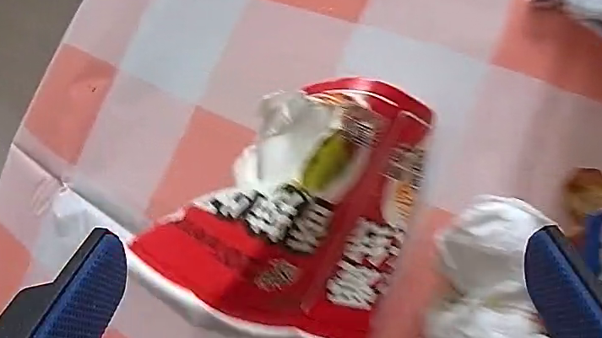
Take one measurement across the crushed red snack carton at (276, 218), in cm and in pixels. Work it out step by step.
Physical span ≈ 7.6 cm
Edge pixels: (239, 323), (326, 80)
Apparent span = √((326 - 239)² + (323 - 80)²) = 258 px
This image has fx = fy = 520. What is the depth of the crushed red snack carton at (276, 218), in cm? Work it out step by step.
Depth = focal length · physical span / apparent span = 520 · 7.6 / 258 = 15.3 cm
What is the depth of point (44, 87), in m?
0.272
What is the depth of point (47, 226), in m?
0.238
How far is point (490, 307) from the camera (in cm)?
13.5
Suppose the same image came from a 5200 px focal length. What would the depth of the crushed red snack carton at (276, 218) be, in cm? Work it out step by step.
Depth = focal length · physical span / apparent span = 5200 · 7.6 / 258 = 153.2 cm
